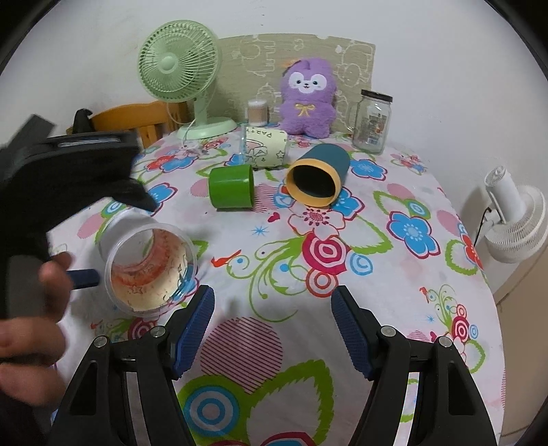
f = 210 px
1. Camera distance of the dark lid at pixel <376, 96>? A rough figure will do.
Approximately 0.32 meters.
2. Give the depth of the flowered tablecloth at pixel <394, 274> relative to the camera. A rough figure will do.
The flowered tablecloth at pixel <394, 274> sits about 0.18 meters away.
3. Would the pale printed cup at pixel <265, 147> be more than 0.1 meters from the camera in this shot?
yes
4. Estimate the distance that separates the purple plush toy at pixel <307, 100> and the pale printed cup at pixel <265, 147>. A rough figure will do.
About 0.23 meters.
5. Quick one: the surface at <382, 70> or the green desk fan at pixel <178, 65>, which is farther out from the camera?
I think the surface at <382, 70>.
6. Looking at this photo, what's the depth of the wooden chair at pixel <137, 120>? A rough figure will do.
0.60 meters.
